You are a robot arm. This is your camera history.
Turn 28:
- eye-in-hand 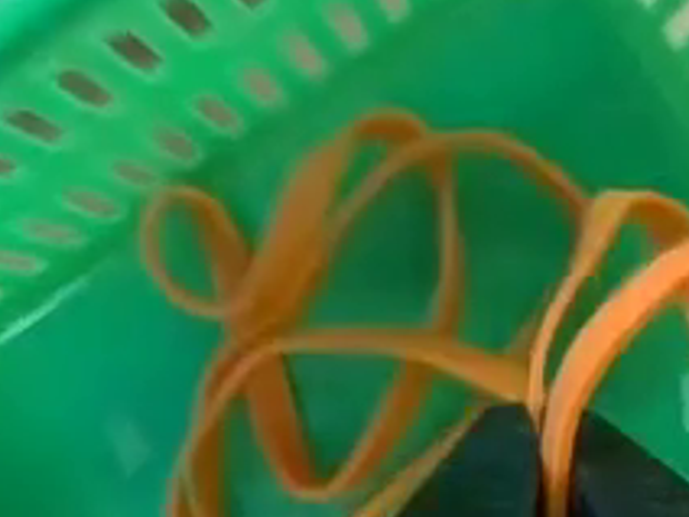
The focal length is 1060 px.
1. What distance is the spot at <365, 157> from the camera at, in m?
approx. 0.148 metres
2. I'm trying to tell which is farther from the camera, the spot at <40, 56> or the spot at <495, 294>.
the spot at <495, 294>
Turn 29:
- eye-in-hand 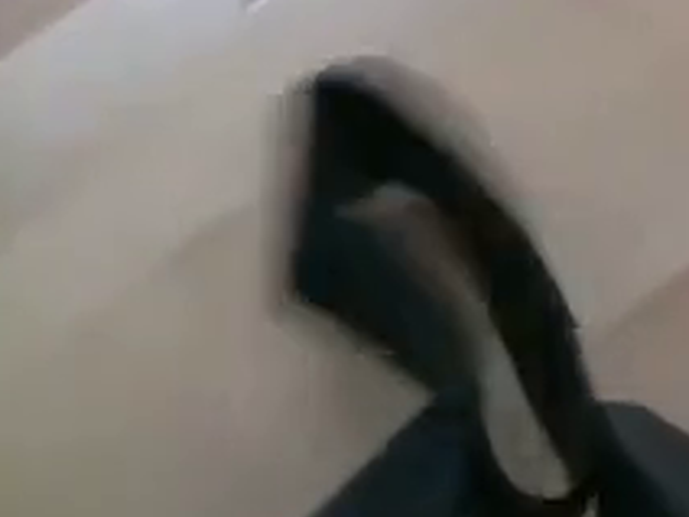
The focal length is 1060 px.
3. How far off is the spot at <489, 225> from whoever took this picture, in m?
approx. 0.122 metres
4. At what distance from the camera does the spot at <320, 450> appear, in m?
approx. 0.127 metres
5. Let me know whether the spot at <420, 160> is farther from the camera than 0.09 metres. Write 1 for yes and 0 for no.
1
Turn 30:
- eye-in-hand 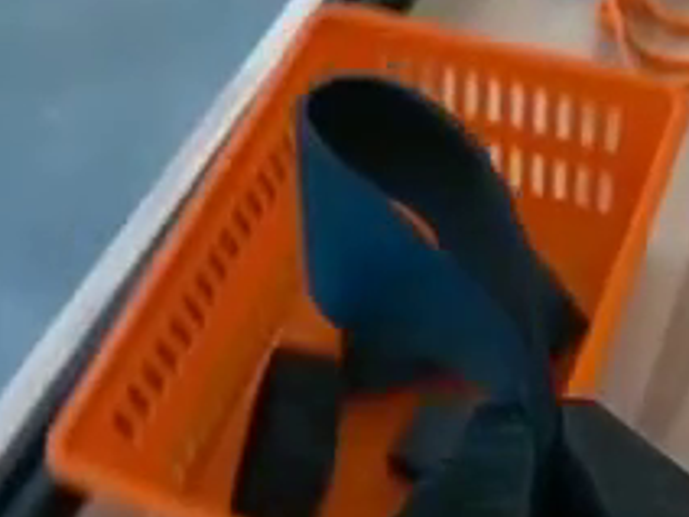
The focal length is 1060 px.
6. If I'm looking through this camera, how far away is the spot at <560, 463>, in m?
approx. 0.089 metres
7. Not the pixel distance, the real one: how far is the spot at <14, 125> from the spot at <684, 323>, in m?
approx. 1.431 metres
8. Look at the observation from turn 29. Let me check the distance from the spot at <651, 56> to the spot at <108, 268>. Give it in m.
approx. 0.079 metres
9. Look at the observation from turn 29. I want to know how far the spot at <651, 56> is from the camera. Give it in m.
approx. 0.143 metres
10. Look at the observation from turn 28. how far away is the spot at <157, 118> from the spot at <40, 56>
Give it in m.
approx. 0.027 metres
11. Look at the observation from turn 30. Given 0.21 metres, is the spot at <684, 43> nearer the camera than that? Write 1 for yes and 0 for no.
0
